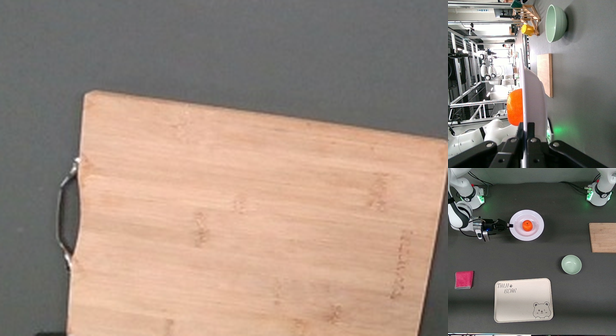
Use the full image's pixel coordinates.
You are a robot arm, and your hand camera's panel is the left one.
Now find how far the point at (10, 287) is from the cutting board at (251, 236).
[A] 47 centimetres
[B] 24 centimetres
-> [B]
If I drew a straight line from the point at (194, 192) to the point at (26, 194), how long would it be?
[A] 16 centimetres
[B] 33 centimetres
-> [A]
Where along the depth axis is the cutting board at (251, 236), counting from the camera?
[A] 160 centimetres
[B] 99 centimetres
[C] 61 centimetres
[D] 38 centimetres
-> [C]
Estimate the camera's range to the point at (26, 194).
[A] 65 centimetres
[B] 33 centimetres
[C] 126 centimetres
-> [A]
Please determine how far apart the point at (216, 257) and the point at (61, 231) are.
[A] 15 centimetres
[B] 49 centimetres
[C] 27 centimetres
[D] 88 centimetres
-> [A]
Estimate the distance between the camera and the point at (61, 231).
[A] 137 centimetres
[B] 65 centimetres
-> [B]
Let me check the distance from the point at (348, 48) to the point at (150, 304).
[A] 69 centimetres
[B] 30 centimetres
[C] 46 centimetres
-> [B]
